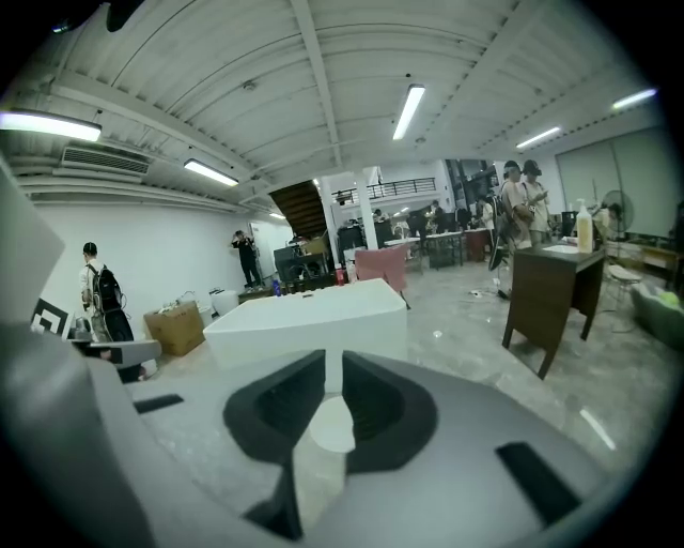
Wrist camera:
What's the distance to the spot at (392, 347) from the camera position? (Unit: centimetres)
The camera is 85.5 cm from the spot at (392, 347).
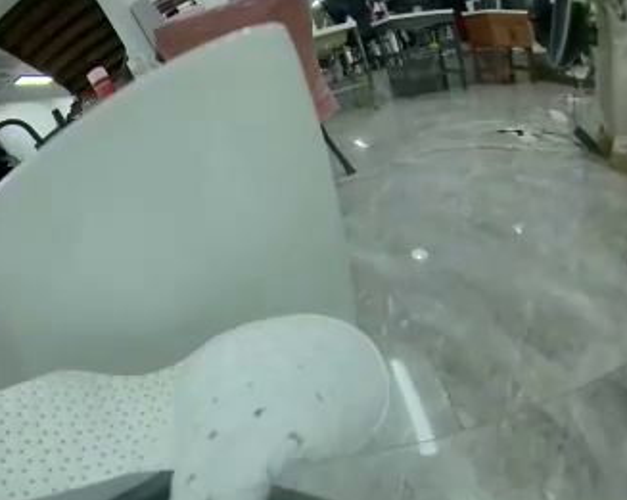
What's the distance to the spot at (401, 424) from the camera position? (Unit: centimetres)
The camera is 45.4 cm from the spot at (401, 424).
